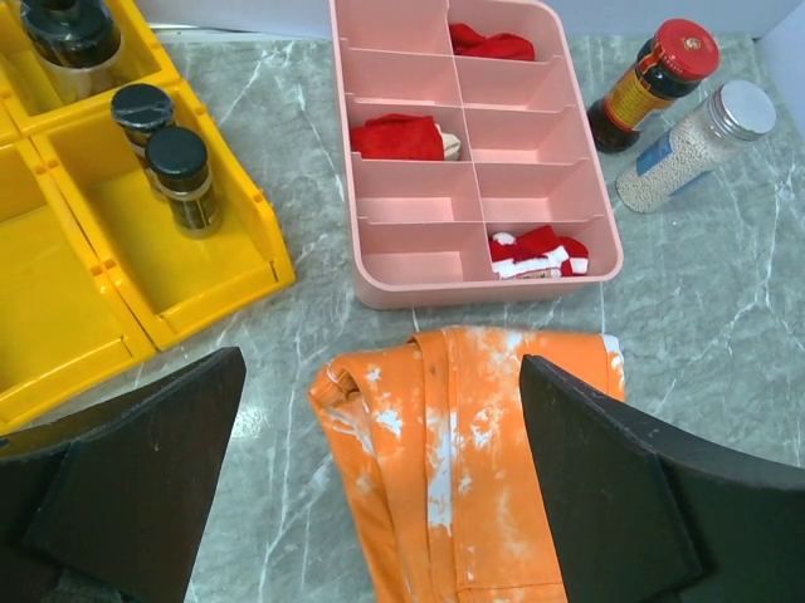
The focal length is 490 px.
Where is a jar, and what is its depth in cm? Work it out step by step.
Pixel: (681, 55)
Edges: (630, 68), (668, 106)
Size in the image = √((668 − 630)² + (106 − 68)²) = 54 px
True size ≈ 5.4 cm
Distance = focal length × true size ÷ size in the image = 490 × 5.4 ÷ 54 = 49.0 cm
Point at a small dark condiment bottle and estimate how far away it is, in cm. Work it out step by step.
Pixel: (174, 150)
Edges: (160, 190), (210, 174)
Size in the image = √((210 − 160)² + (190 − 174)²) = 52 px
True size ≈ 3.9 cm
Distance = focal length × true size ÷ size in the image = 490 × 3.9 ÷ 52 = 36.8 cm
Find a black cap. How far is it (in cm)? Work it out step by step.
Pixel: (141, 106)
Edges: (112, 108), (172, 108)
Size in the image = 172 − 112 = 60 px
True size ≈ 3.9 cm
Distance = focal length × true size ÷ size in the image = 490 × 3.9 ÷ 60 = 31.9 cm
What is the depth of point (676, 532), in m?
0.065
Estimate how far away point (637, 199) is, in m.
0.540
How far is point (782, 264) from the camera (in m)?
0.581
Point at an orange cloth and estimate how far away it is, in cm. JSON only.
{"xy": [420, 417], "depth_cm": 38.5}
